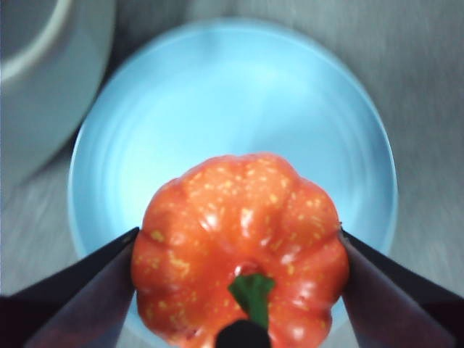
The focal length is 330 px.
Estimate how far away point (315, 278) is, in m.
0.10
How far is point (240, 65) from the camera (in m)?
0.22
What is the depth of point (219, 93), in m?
0.22
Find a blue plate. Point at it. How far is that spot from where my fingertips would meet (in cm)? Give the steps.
Where the fingertips would meet: pixel (237, 236), depth ~ 13.4 cm
Blue plate: pixel (225, 86), depth ~ 22.4 cm
Ahead = object depth - fingertip depth = 22.4 - 13.4 = 9.0 cm
Right of the fingertips ~ -0.9 cm
Down from the fingertips ~ -8.5 cm
Straight-line distance = sqrt(ahead**2 + right**2 + down**2) = sqrt(9.0**2 + (-0.9)**2 + (-8.5)**2) = 12.4 cm
